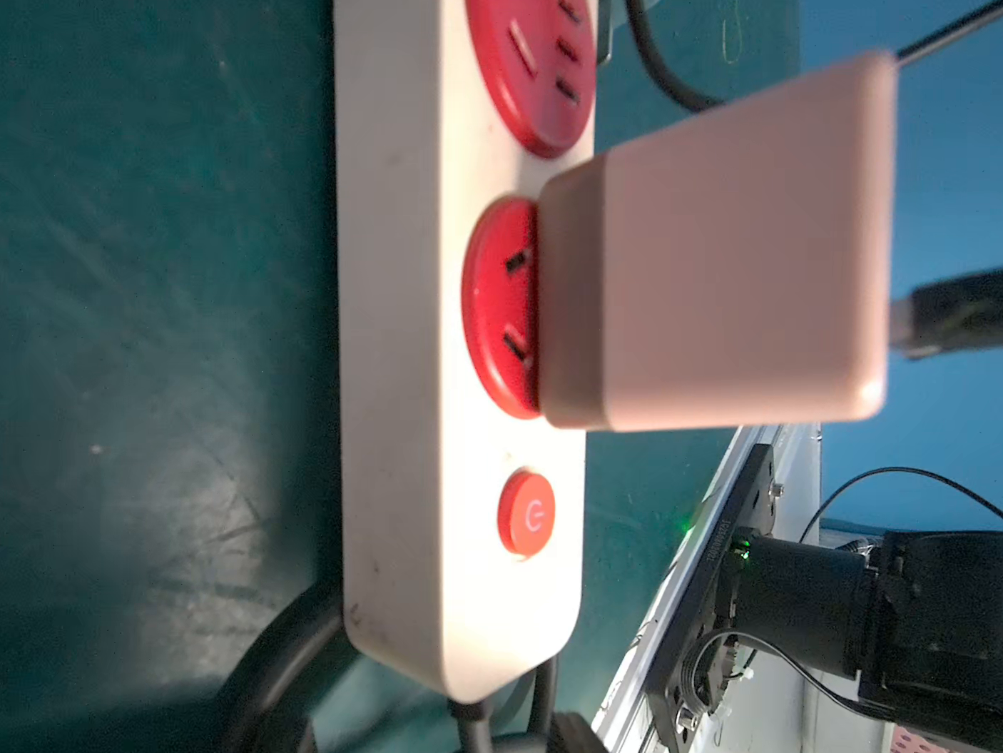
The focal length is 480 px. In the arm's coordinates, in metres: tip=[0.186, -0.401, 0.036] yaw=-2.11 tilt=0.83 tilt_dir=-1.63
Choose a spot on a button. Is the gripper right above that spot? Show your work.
Button: at (525, 499)
Spot straight below the gripper: (365, 665)
Gap right in the picture ≈ 0.010 m
Gap up in the picture ≈ 0.041 m
Picture right, in the arm's axes = (cos(yaw), sin(yaw)) = (cos(-2.11), sin(-2.11)) = (-0.513, -0.858)
Picture up, in the arm's axes = (-sin(yaw), cos(yaw)) = (0.858, -0.513)
Move = gap right · picture right + gap up · picture up = 0.010 · (-0.513, -0.858) + 0.041 · (0.858, -0.513) = (0.030, -0.030) m
Goal = tip + move = (0.186, -0.401) + (0.030, -0.030) = (0.216, -0.431) m
Length of the move = √(0.030² + (-0.030)²) = 0.042 m
Lined up (within 0.02 m)? 0.042 ≥ 0.02, so no
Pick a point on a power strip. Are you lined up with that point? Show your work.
Power strip: at (464, 478)
Spot straight below the gripper: (365, 665)
Gap right in the picture ≈ -0.004 m
Gap up in the picture ≈ 0.046 m
Picture right, in the arm's axes = (cos(yaw), sin(yaw)) = (cos(-2.11), sin(-2.11)) = (-0.513, -0.858)
Picture up, in the arm's axes = (-sin(yaw), cos(yaw)) = (0.858, -0.513)
Move = gap right · picture right + gap up · picture up = -0.004 · (-0.513, -0.858) + 0.046 · (0.858, -0.513) = (0.042, -0.020) m
Goal = tip + move = (0.186, -0.401) + (0.042, -0.020) = (0.228, -0.421) m
Length of the move = √(0.042² + (-0.020)²) = 0.047 m
Lined up (within 0.02 m)? 0.047 ≥ 0.02, so no
